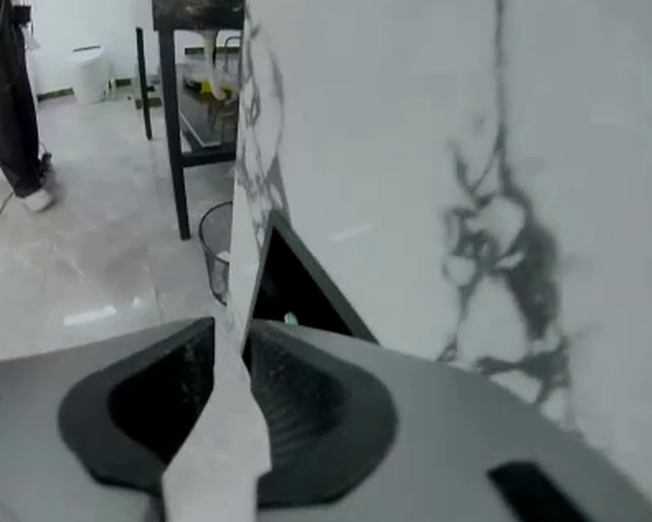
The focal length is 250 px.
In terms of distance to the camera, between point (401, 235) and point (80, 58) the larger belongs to point (80, 58).
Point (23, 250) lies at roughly 51.4 centimetres from the camera.
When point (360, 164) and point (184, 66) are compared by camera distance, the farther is point (184, 66).
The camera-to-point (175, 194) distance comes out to 65.3 centimetres.
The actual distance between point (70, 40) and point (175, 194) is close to 256.8 centimetres.
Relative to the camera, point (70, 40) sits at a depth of 88.0 centimetres.
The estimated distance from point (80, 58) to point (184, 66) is 141.0 centimetres.
